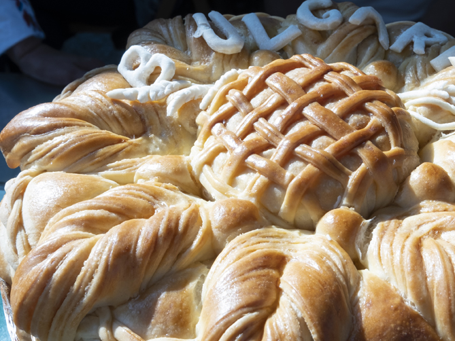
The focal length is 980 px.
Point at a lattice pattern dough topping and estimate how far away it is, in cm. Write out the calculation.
Location: (304, 140)
Opposite edges: (198, 139), (416, 144)
Span in pixels = √((416 − 198)² + (144 − 139)²) = 218 px
Real span ≈ 16.0 cm
Distance = focal length × real span / span in pixels = 980 × 16.0 / 218 = 71.9 cm
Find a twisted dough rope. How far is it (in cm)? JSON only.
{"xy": [273, 331], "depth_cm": 63.1}
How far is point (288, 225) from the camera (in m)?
0.712
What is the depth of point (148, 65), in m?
0.796
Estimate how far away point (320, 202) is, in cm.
70.2
